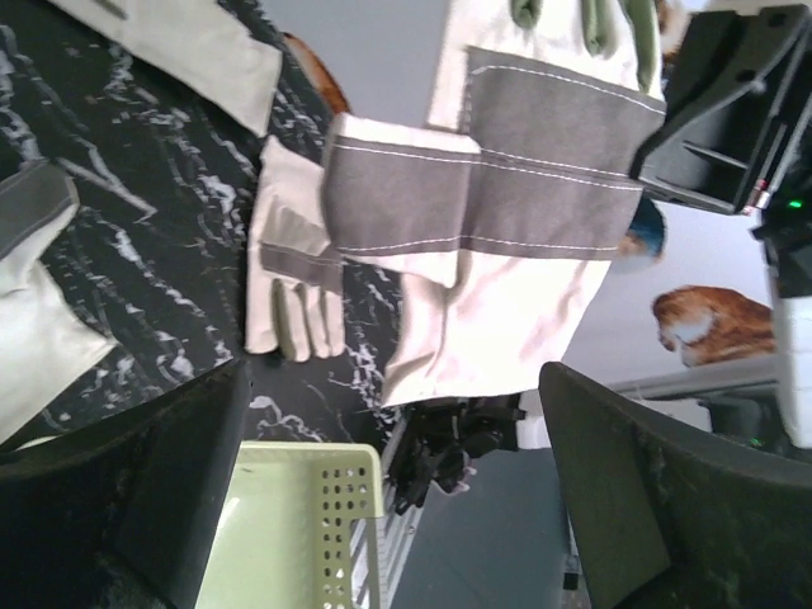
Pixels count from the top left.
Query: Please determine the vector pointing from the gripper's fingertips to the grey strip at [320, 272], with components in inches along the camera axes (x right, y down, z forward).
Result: [-3.5, -2.4, 17.0]
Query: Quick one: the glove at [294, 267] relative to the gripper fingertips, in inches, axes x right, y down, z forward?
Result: [-4.4, -2.6, 15.8]
